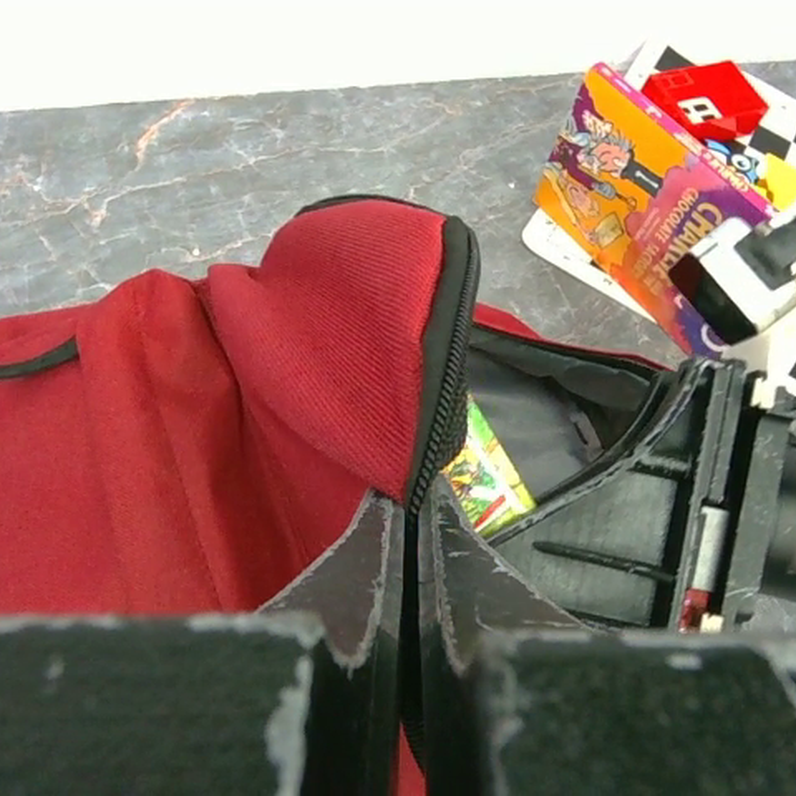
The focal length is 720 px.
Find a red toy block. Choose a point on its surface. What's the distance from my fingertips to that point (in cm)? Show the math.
Where the fingertips would meet: at (415, 489), depth ≈ 14.9 cm
Red toy block: at (708, 98), depth ≈ 66.4 cm
Forward = object depth − fingertip depth = 66.4 − 14.9 = 51.5 cm
Right of the fingertips ≈ 26.7 cm
Down from the fingertips ≈ -29.9 cm
Total distance = √(forward² + right² + down²) = √(51.5² + 26.7² + (-29.9)²) = 65.3 cm
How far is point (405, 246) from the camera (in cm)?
16.0
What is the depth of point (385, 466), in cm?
13.2
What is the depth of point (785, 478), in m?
0.247
